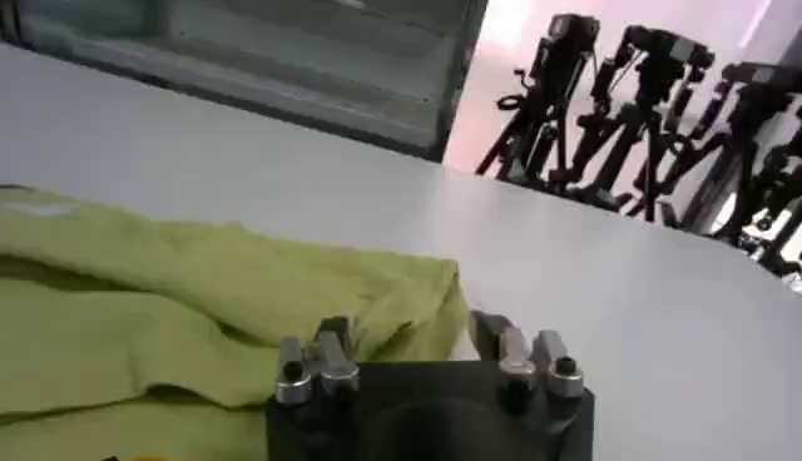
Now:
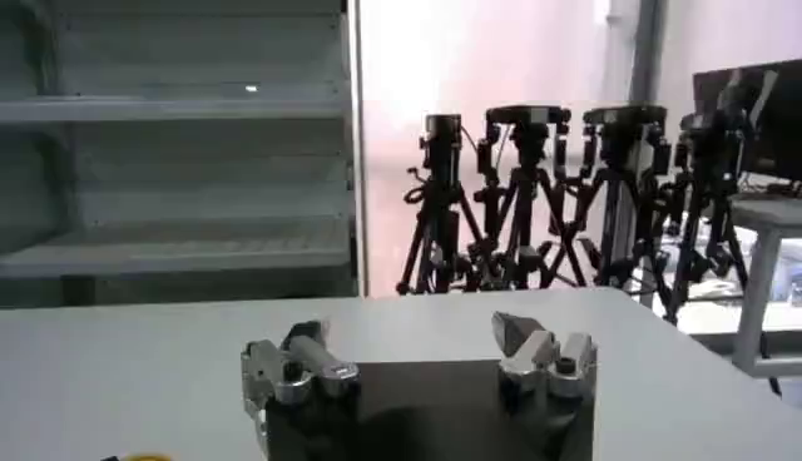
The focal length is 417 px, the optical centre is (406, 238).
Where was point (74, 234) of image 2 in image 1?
[160, 39]
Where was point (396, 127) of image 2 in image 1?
[511, 22]
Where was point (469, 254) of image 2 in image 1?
[547, 180]
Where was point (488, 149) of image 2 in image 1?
[611, 72]
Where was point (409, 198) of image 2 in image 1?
[502, 103]
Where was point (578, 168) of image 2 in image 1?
[691, 126]
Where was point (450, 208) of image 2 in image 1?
[549, 124]
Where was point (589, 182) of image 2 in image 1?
[698, 144]
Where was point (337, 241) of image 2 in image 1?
[422, 122]
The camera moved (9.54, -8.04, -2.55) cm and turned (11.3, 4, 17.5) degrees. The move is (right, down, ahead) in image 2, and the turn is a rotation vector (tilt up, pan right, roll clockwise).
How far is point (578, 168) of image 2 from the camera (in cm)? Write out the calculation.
Match in image 1: (691, 126)
Lens distortion: small
Without the rotation = (691, 126) rotated by (-11.3, -4, -17.5) degrees = (608, 144)
Shift in x = 608 - 578 = 30 px
Pixels from centre = 608 - 406 = 202 px
Depth = (focal length * move right - pixels from centre * move ahead) / shift = (417 * 9.54 - 202 * (-2.55)) / 30 = (3978.18 - (-515.1)) / 30 = 4493.28 / 30 = 149.8 cm
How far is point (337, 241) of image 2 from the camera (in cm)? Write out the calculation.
Match in image 1: (422, 122)
Lens distortion: small
Without the rotation = (422, 122) rotated by (-11.3, -4, -17.5) degrees = (371, 211)
Shift in x = 371 - 337 = 34 px
Pixels from centre = 371 - 406 = -35 px
Depth = (focal length * move right - pixels from centre * move ahead) / shift = (417 * 9.54 - (-35) * (-2.55)) / 34 = (3978.18 - 89.25) / 34 = 3888.93 / 34 = 114.4 cm
